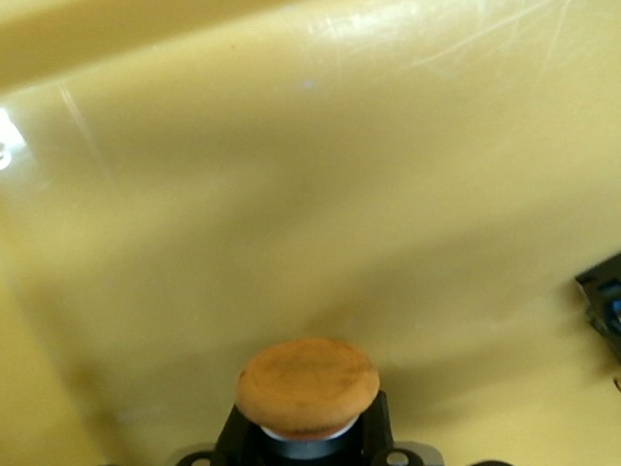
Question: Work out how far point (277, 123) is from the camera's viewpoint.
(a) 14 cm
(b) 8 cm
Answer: (a)

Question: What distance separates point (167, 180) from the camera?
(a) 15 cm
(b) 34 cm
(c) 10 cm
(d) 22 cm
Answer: (a)

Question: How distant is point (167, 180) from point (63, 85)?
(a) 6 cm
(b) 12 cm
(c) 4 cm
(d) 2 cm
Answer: (c)

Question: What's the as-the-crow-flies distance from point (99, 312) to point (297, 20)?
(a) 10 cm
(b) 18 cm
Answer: (a)

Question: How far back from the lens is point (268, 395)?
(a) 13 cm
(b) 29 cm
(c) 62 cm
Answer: (a)

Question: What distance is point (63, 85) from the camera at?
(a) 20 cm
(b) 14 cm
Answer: (b)

